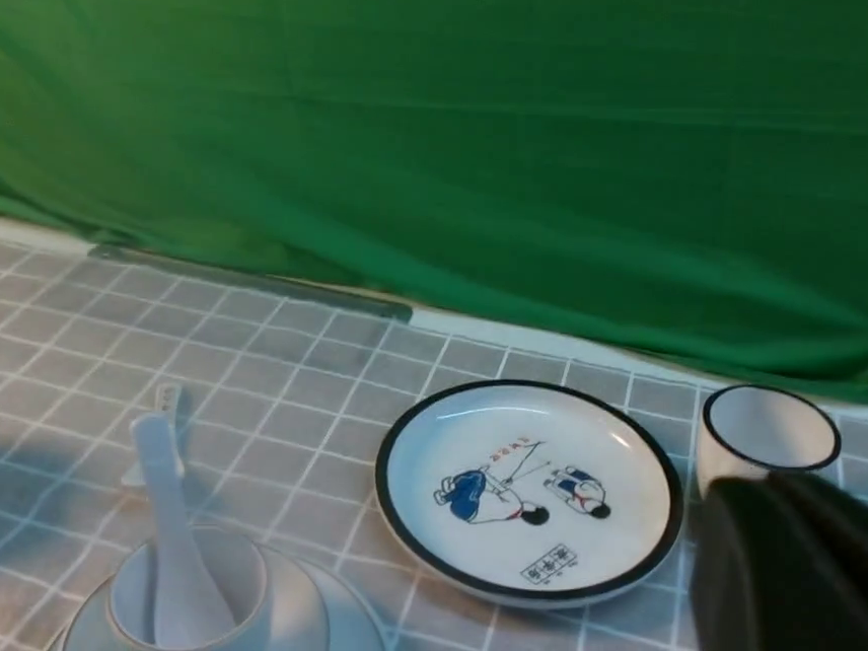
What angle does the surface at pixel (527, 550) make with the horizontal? about 2°
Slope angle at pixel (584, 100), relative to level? about 88°
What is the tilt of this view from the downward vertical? about 54°
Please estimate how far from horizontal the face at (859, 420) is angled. about 0°
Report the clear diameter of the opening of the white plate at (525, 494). about 7 inches
